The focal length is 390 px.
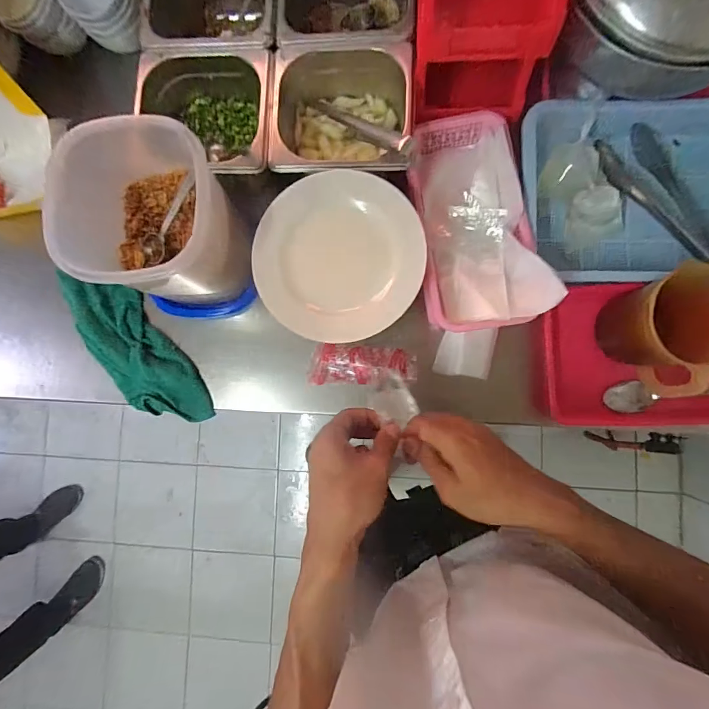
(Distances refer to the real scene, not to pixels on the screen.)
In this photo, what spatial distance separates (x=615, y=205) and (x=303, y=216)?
378 mm

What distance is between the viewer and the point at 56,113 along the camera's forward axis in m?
0.630

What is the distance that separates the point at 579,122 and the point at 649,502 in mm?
1301

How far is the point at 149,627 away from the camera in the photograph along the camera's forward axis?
137.3cm

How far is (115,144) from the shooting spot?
0.450 metres

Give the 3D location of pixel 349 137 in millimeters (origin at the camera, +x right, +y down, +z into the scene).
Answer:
(-6, -302, 549)

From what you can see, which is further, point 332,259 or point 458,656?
point 332,259

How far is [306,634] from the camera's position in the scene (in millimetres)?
293

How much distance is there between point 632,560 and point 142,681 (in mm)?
1738

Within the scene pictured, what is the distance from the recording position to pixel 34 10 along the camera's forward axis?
21.10 inches

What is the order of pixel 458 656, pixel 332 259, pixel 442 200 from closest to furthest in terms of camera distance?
pixel 458 656, pixel 332 259, pixel 442 200

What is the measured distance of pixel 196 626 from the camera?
1395 millimetres

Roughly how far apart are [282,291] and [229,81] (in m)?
0.337

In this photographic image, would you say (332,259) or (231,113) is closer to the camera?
(332,259)

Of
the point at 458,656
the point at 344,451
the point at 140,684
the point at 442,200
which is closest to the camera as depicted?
the point at 458,656

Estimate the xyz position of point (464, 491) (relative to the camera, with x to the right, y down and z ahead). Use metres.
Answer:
(0.095, 0.117, 0.339)

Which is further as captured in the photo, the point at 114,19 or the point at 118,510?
the point at 118,510

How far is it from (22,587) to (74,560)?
19.8 cm

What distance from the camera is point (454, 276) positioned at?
0.509 metres

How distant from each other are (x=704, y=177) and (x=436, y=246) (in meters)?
0.388

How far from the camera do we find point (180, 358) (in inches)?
22.36

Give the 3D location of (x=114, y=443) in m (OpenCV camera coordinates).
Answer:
(-0.903, 0.337, 1.487)

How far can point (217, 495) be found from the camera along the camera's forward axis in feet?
4.717
